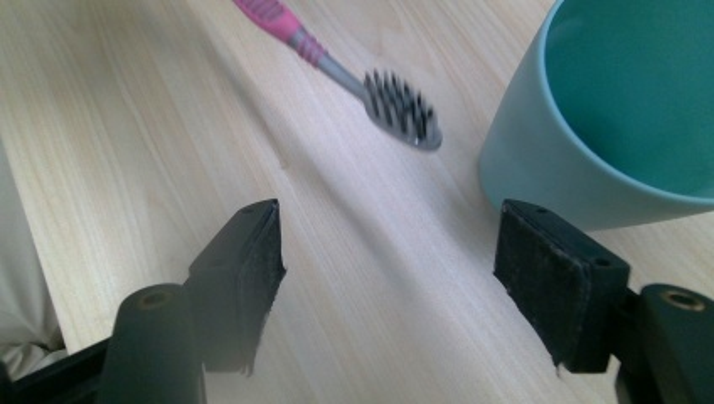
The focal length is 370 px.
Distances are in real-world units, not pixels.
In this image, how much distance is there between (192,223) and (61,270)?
8.1 cm

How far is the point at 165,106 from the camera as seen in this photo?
0.233 m

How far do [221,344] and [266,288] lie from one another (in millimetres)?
20

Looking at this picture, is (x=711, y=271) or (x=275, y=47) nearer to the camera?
(x=711, y=271)

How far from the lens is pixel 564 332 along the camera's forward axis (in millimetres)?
74

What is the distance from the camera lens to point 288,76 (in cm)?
23.5

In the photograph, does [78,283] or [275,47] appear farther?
[275,47]

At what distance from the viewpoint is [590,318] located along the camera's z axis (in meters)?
0.069

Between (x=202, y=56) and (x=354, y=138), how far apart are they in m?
0.121

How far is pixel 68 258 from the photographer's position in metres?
0.212

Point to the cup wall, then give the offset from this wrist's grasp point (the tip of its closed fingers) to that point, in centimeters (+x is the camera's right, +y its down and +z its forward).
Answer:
(539, 169), offset (5.8, -2.1, 2.0)

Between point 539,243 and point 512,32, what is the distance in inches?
7.93

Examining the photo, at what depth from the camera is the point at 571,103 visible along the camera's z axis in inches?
7.72

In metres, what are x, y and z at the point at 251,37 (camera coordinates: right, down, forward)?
(-0.070, -0.112, 0.246)

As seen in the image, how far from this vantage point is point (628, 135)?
18.3 centimetres

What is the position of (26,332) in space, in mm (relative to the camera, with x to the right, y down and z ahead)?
(-299, 118, 330)

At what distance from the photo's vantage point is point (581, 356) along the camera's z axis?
2.80 inches
